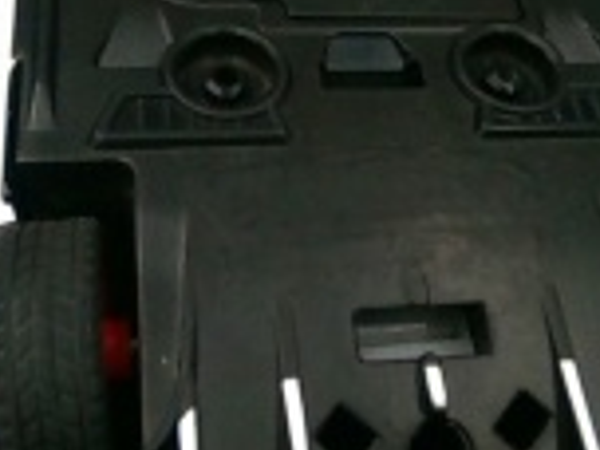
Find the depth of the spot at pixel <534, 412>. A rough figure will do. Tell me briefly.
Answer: Its depth is about 66 mm.
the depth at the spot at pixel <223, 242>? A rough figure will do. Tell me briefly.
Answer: Somewhere near 69 mm.
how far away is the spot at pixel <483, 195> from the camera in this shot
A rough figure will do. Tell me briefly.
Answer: Its depth is about 74 mm.
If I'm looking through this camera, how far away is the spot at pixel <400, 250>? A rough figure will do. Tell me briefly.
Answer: It's roughly 70 mm from the lens.
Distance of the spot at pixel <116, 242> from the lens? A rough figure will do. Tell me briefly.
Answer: Somewhere near 75 mm.
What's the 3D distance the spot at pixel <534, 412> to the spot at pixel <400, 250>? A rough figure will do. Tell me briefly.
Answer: About 16 mm apart.
